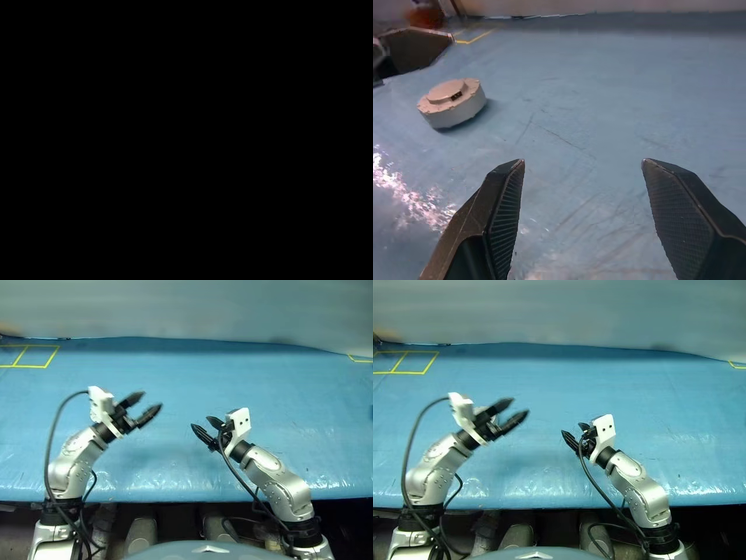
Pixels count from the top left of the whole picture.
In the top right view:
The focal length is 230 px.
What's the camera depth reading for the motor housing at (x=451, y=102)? The motor housing at (x=451, y=102) sits about 12 inches away.
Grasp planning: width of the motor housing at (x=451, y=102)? My estimate is 3 inches.
